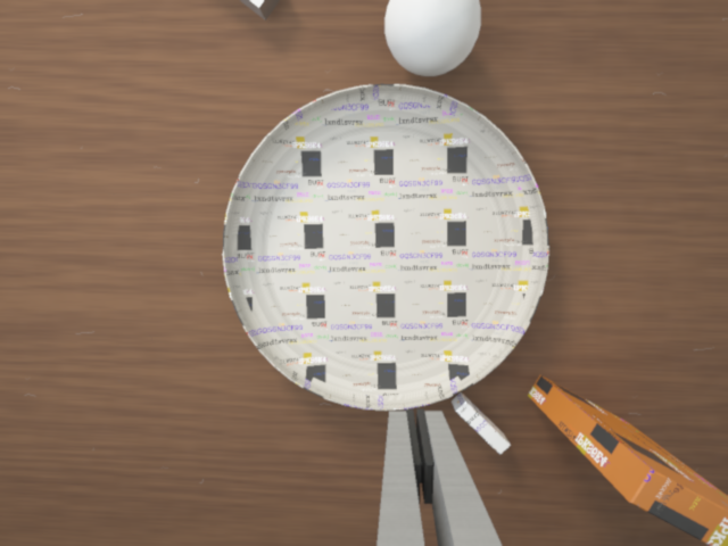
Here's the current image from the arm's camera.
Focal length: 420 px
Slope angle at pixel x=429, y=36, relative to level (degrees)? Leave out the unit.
39
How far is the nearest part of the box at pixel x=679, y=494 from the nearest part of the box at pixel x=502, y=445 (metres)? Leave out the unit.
0.04
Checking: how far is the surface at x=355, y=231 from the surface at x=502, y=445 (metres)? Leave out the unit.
0.21
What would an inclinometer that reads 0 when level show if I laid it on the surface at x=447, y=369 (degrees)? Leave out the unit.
28
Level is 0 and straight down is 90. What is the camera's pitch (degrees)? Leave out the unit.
85
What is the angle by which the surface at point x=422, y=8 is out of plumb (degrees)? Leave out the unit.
69
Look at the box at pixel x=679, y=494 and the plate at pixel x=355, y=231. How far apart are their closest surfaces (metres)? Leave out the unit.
0.04
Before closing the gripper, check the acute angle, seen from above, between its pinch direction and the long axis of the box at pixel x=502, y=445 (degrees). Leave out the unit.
45
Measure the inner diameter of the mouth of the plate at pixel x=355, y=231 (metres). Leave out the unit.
0.24
